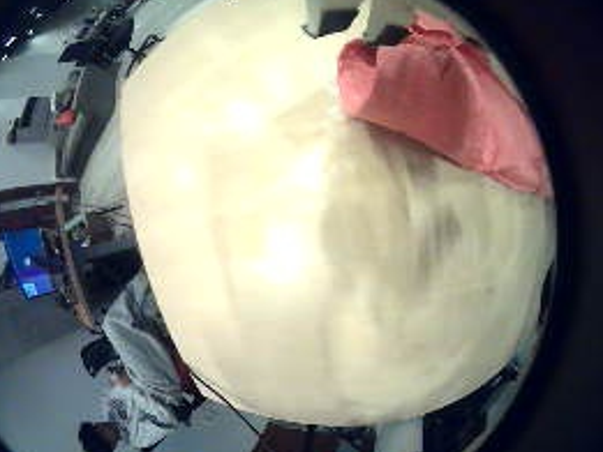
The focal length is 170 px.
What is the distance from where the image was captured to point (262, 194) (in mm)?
163

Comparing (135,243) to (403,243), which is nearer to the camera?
(403,243)

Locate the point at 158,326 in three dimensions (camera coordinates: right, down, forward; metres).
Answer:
(-0.708, 0.533, 0.595)

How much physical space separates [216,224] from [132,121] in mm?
280

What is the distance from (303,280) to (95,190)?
325.4 centimetres

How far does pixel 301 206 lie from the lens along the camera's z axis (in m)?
0.16

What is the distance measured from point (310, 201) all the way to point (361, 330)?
139 millimetres

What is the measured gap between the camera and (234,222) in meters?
0.17

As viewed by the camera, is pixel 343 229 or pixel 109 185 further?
pixel 109 185

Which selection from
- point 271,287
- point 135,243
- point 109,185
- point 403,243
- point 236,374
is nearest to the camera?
point 403,243

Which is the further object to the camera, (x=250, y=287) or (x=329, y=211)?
(x=250, y=287)

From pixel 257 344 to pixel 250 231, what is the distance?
0.15 metres

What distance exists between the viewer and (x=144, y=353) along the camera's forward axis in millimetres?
448

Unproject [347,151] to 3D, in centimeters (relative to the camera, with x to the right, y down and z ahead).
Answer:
(4.2, -6.3, 14.6)

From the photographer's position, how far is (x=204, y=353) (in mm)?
213

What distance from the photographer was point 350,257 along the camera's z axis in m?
0.16

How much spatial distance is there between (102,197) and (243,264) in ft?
9.23

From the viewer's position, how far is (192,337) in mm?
213

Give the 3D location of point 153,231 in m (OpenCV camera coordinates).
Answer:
(-0.222, 0.005, 0.200)

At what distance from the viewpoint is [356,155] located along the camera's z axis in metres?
0.14

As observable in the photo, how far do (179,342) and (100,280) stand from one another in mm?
1861

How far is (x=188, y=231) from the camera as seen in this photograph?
186 millimetres

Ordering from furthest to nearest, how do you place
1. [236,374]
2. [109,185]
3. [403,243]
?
[109,185] > [236,374] > [403,243]
